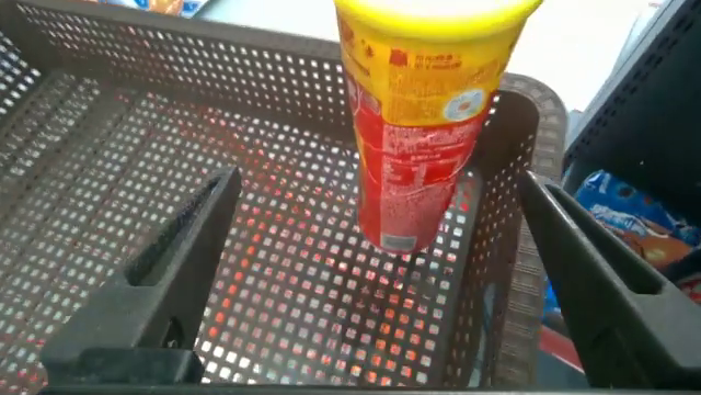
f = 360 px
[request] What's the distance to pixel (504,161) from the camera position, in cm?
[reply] Its depth is about 29.6 cm.
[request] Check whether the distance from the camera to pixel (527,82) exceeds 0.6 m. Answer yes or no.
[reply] No
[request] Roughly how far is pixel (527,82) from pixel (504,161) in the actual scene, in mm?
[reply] approx 66 mm
